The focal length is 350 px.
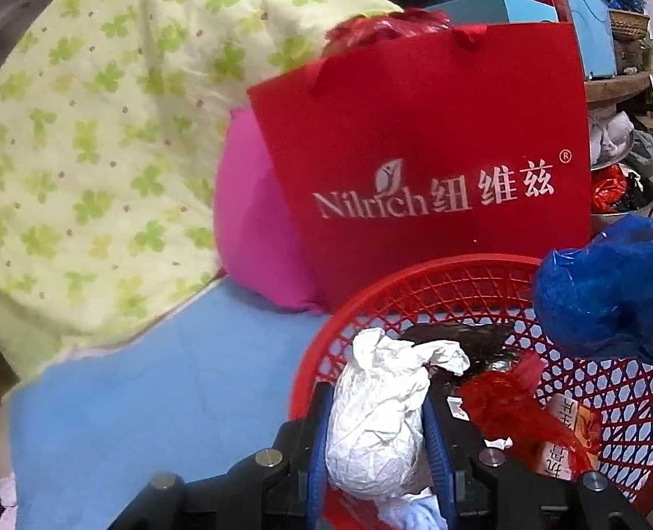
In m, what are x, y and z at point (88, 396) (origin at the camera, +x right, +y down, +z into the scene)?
(-0.492, 0.242, 0.548)

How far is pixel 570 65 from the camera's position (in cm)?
20.9

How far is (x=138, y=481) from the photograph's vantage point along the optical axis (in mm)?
341

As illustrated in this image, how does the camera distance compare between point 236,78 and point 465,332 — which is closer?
point 465,332

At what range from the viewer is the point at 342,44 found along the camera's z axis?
0.445 m

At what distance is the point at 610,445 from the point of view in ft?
0.496

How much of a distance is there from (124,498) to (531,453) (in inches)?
18.24

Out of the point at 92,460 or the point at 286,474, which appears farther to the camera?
the point at 92,460

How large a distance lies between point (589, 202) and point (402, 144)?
0.657 ft

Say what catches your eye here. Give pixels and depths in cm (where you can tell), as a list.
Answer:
- crumpled white paper ball (380, 425): 9.7 cm
- pink cushion (255, 232): 51.6 cm
- blue cloth (158, 379): 52.5 cm
- green clover quilt (90, 129)
- red Nilrich paper bag (431, 163): 28.6 cm

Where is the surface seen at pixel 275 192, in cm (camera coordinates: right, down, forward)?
(-7.3, -10.2, 48.0)

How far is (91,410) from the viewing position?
1.719 ft

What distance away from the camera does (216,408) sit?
410 millimetres

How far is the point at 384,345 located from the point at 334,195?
0.250 meters

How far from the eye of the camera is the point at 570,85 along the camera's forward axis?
0.719 ft

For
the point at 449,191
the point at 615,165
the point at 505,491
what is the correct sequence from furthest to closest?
1. the point at 615,165
2. the point at 449,191
3. the point at 505,491

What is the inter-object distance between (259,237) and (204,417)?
10.47 inches

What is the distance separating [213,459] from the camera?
13.28 inches
